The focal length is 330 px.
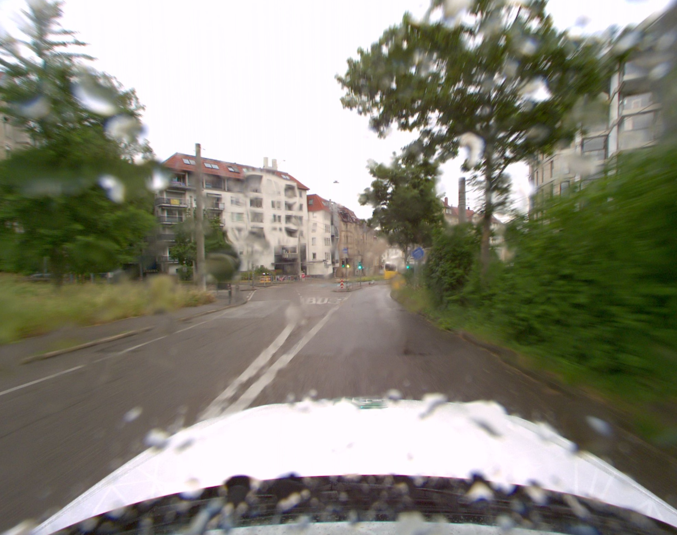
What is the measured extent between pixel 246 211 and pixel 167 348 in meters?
57.2

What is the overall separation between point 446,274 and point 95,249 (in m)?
13.2

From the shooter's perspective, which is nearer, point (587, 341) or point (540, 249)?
point (587, 341)

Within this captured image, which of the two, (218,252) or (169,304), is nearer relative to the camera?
(169,304)

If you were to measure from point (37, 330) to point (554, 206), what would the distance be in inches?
476

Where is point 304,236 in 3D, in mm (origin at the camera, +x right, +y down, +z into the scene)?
(-7027, -6417, 71500)

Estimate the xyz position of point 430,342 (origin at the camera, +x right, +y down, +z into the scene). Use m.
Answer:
(2.09, 1.68, 7.37)

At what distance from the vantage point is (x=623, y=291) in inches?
131

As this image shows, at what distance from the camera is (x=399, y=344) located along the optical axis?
7.30 meters

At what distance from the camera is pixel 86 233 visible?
14876 millimetres

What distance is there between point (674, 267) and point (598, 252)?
3.36ft

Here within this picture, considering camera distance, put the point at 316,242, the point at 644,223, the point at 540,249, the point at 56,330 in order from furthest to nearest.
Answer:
the point at 316,242, the point at 56,330, the point at 540,249, the point at 644,223

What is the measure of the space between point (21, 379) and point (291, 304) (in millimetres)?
12659

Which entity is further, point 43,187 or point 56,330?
point 43,187

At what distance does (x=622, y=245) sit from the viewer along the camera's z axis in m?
3.58

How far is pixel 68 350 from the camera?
7727mm

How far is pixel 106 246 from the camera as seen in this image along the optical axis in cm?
1325

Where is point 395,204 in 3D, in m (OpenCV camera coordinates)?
(3.09, -3.28, 17.52)

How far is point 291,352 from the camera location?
6769 mm

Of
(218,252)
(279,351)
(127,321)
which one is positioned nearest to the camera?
(279,351)

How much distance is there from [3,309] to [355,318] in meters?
9.71

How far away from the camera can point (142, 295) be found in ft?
46.1

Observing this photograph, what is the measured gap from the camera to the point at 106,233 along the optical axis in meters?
14.8
